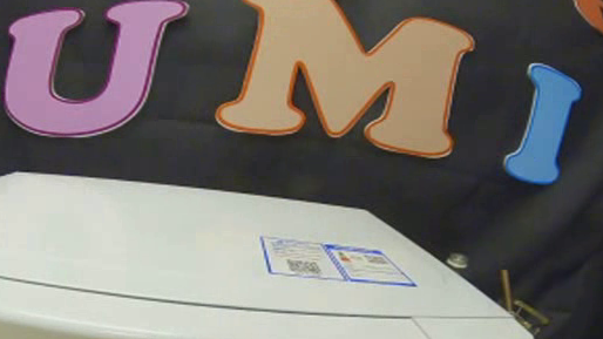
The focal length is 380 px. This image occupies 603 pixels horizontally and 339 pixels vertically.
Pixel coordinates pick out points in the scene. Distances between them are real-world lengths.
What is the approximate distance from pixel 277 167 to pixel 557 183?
0.486m

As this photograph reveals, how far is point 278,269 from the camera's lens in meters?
0.191

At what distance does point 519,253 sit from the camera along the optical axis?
55.3 centimetres

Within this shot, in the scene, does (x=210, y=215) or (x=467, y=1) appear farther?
(x=467, y=1)

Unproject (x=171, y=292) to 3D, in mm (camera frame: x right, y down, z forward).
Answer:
(-53, 57, 139)

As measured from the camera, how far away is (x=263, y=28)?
1.569ft

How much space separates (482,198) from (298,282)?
19.12 inches

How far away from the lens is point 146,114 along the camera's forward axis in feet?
1.576

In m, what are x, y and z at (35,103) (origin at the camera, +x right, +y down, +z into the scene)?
(-0.393, -0.138, 0.463)

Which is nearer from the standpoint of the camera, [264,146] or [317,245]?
[317,245]

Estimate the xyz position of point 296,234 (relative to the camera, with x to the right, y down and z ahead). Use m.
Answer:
(-0.003, 0.052, 0.264)

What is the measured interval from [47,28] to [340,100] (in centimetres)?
46.1

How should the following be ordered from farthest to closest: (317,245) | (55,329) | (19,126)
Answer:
(19,126) → (317,245) → (55,329)

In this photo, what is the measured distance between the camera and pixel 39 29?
447 mm

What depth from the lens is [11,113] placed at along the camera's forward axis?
1.506 feet

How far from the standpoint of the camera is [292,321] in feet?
0.451

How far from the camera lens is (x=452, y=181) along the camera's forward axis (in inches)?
22.17

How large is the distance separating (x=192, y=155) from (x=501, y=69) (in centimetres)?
50.6

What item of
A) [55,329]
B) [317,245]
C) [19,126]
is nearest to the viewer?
[55,329]

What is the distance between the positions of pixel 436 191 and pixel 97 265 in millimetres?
520

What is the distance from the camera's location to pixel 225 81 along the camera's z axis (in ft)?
1.588

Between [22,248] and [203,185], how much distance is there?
363 millimetres

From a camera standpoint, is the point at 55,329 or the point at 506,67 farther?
the point at 506,67
